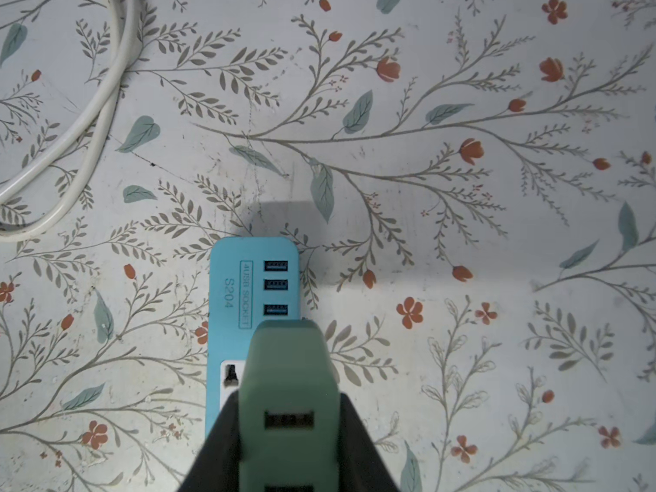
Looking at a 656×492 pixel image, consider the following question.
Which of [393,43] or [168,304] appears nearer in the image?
[168,304]

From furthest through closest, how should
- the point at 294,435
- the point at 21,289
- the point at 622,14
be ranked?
the point at 622,14 → the point at 21,289 → the point at 294,435

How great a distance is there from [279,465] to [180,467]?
14.7 cm

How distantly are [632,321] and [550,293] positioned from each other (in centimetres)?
4.9

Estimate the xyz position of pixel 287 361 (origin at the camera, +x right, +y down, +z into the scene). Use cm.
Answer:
(-1.2, 3.0, 8.0)

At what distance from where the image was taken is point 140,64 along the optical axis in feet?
0.632

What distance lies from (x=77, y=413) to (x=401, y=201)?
0.244 meters

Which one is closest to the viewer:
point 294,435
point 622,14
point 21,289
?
point 294,435

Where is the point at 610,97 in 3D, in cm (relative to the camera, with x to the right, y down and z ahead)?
(18.4, -9.1, 21.6)

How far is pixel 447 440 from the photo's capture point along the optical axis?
0.186 m

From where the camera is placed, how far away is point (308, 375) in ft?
0.248

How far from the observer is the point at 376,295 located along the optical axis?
19.1cm

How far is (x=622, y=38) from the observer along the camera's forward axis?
0.222 metres

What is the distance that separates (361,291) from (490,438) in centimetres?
11.0

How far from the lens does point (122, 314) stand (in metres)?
0.176

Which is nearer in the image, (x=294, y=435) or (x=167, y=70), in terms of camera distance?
(x=294, y=435)

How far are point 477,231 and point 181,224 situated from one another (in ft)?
0.633

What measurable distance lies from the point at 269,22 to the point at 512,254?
219mm

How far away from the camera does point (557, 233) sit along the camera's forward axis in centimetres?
20.4

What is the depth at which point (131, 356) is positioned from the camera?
17.4 centimetres

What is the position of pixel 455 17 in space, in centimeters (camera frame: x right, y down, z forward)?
(8.7, -14.8, 21.4)

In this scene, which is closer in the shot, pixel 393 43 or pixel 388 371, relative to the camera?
pixel 388 371

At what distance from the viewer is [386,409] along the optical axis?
0.607ft
